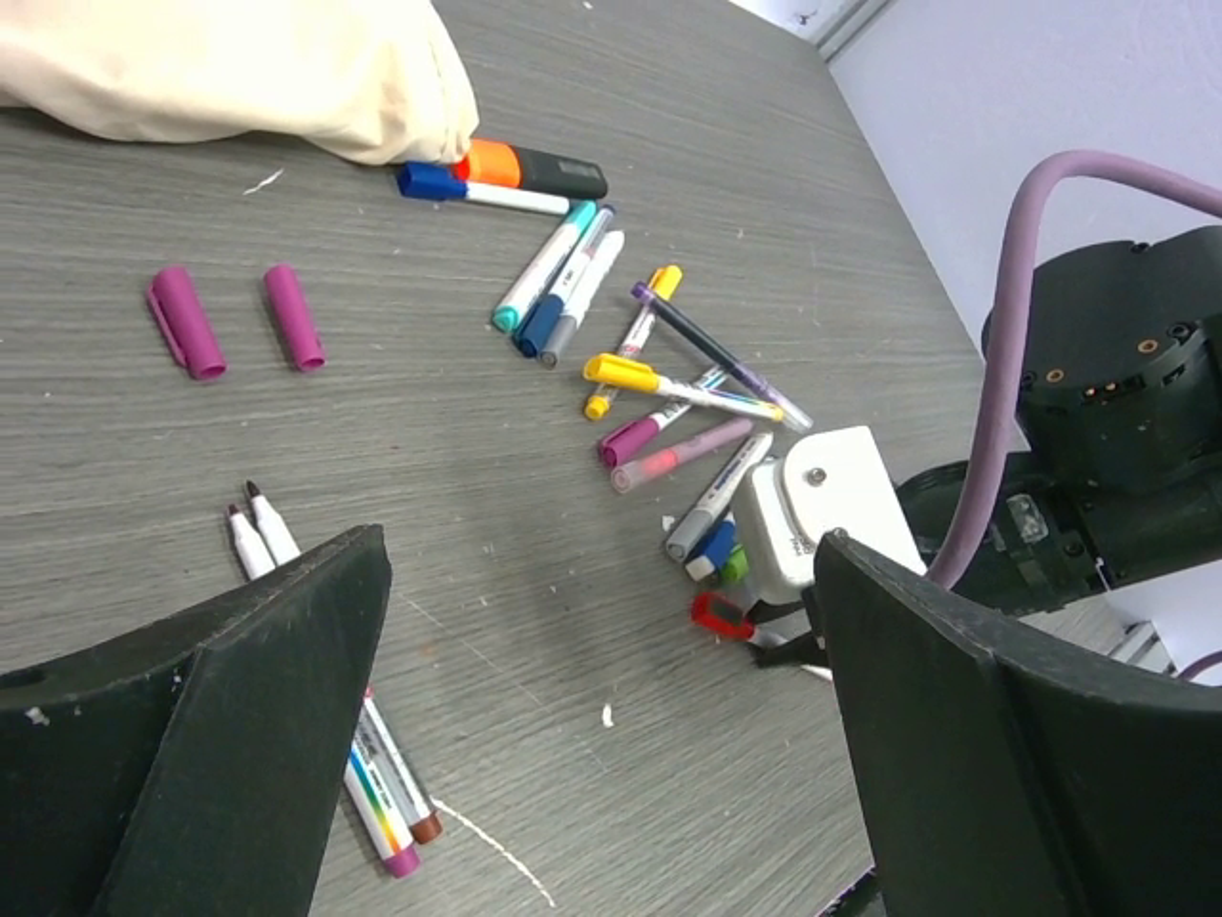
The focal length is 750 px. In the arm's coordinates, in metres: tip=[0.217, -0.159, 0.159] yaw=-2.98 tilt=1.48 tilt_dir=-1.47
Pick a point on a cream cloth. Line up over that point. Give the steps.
Cream cloth: at (228, 77)
Where the gripper would land: (345, 705)
Offset right in the image: about -0.106 m
Offset up in the image: about 0.214 m
Image right, in the arm's axes = (cos(yaw), sin(yaw)) = (cos(-2.98), sin(-2.98)) = (-0.987, -0.161)
Image up, in the arm's axes = (-sin(yaw), cos(yaw)) = (0.161, -0.987)
Move = offset right * image right + offset up * image up = -0.106 * (-0.987, -0.161) + 0.214 * (0.161, -0.987) = (0.139, -0.194) m
New position = tip + move = (0.217, -0.159) + (0.139, -0.194) = (0.356, -0.353) m
Length of the move = sqrt(0.139^2 + (-0.194)^2) = 0.239 m
Lined up to begin with (within 0.02 m)? 0.239 >= 0.02, so no
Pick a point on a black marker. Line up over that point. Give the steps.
Black marker: at (526, 167)
Where the gripper would land: (345, 705)
Offset right in the image: about 0.032 m
Offset up in the image: about 0.289 m
Image right, in the arm's axes = (cos(yaw), sin(yaw)) = (cos(-2.98), sin(-2.98)) = (-0.987, -0.161)
Image up, in the arm's axes = (-sin(yaw), cos(yaw)) = (0.161, -0.987)
Move = offset right * image right + offset up * image up = 0.032 * (-0.987, -0.161) + 0.289 * (0.161, -0.987) = (0.015, -0.290) m
New position = tip + move = (0.217, -0.159) + (0.015, -0.290) = (0.232, -0.449) m
Length of the move = sqrt(0.015^2 + (-0.290)^2) = 0.290 m
Lined up to begin with (within 0.02 m)? 0.290 >= 0.02, so no
